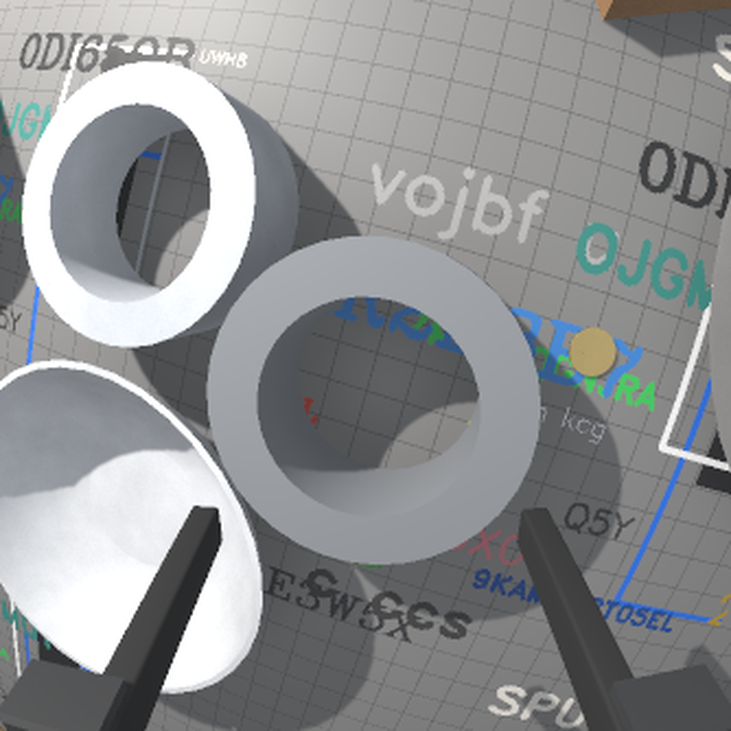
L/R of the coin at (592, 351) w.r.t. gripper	right
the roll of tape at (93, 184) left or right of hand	left
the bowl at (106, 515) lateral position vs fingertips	139 mm left
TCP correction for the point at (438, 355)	27 mm right, 12 mm up
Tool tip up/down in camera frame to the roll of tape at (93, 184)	up
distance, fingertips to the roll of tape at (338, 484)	88 mm
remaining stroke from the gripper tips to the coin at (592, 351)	95 mm
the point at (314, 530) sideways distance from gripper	20 mm left
